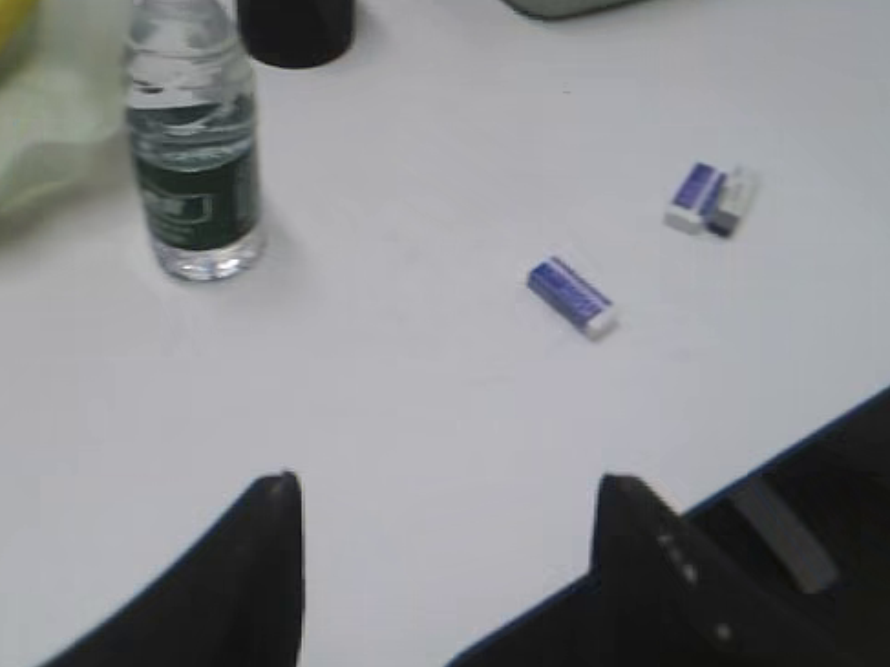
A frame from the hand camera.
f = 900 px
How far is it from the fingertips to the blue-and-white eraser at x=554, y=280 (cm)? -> 35.8 cm
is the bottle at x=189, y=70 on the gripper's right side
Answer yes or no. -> No
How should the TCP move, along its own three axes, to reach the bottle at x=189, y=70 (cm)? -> Left by 10.4 cm, then up by 2.9 cm, then forward by 28.6 cm
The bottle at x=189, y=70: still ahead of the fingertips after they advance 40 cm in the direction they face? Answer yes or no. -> No
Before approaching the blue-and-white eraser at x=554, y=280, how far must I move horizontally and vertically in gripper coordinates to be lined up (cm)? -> Right by 6.2 cm, then down by 8.4 cm
